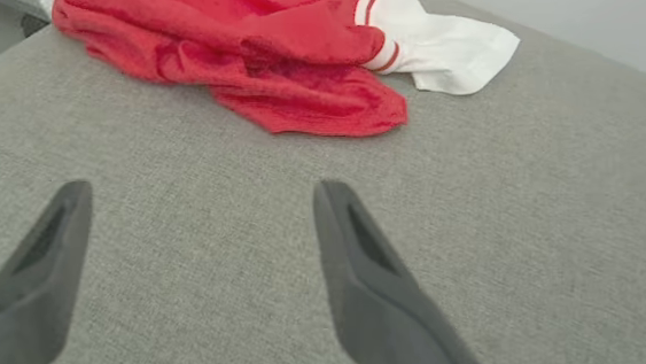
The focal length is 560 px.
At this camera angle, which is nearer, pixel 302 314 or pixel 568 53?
pixel 302 314

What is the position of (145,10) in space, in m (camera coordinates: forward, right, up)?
(0.287, -0.095, 0.093)

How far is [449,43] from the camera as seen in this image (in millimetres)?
384

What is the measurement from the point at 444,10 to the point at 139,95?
0.947ft

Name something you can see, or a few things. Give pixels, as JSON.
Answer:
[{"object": "garment", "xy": [246, 17]}]

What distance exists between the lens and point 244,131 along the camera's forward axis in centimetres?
29.5

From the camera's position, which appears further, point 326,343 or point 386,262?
point 326,343

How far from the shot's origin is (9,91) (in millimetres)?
281

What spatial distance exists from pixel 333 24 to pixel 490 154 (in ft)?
0.37

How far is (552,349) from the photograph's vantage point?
0.27m

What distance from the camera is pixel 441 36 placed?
0.40 metres

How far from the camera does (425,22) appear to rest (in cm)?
42.5

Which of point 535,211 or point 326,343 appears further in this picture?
point 535,211

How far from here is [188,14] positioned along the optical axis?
284 mm

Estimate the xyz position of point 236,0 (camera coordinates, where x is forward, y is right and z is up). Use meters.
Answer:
(0.328, -0.051, 0.109)

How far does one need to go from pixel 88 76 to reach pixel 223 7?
0.293 ft

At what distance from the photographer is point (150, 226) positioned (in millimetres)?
248

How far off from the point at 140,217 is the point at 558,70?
12.90 inches
